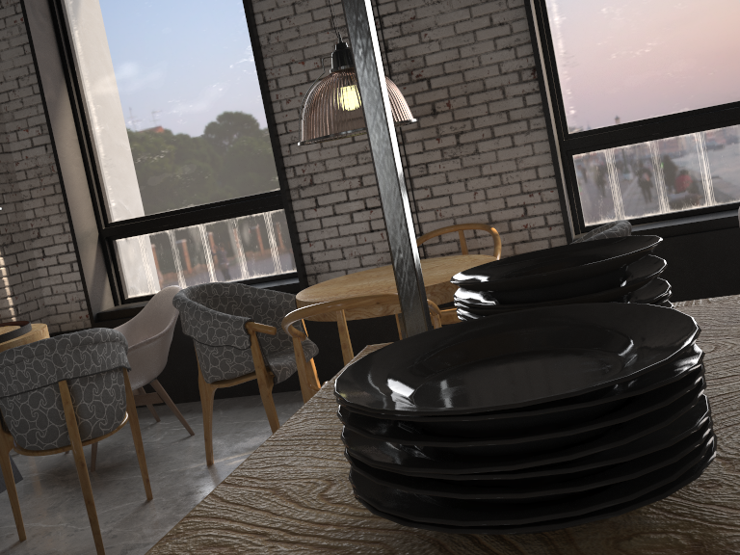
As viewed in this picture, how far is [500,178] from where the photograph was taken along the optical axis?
16.2ft

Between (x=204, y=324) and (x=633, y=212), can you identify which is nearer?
(x=204, y=324)

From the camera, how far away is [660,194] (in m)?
5.00

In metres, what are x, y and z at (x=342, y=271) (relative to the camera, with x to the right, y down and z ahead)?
(-0.17, -0.04, 5.30)

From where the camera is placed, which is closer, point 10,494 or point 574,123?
point 10,494

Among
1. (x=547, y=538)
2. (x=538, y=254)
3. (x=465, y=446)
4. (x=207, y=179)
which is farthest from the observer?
(x=207, y=179)

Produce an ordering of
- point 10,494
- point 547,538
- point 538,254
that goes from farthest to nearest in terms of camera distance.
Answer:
point 10,494 > point 538,254 > point 547,538

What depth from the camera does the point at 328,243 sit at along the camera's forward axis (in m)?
5.29

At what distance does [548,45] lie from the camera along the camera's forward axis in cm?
497

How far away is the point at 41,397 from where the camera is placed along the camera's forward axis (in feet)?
11.1

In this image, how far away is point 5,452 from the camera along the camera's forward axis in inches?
146

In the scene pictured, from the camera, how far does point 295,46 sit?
5116 mm

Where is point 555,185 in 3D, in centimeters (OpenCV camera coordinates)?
(105, -52, 486)

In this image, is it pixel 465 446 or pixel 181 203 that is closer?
pixel 465 446

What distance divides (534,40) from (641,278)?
12.8ft

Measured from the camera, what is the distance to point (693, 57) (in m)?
4.82

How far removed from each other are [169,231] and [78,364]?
8.60ft

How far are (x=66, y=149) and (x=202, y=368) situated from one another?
248 cm

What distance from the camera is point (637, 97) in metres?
4.94

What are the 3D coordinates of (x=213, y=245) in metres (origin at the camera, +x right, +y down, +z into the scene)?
(-1.08, -0.22, 5.84)

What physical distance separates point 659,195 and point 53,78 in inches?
157

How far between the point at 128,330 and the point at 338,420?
447 centimetres

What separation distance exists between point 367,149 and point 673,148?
5.76 ft
